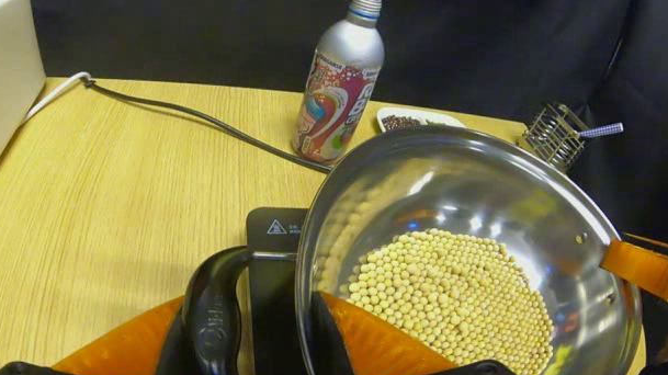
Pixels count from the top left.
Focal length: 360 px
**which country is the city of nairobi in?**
nairobi is in kenya.

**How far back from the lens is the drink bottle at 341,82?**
Depth: 27.4 cm.

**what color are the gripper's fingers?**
the gripper's fingers are orange.

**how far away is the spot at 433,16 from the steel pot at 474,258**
Best guess: 46.0 cm.

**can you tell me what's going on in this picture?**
a shiny metal pan full of pale round beans sits on a light wood table, with a metal bottle, a small white dish and a wire holder behind it and an orange and black gripper in front.

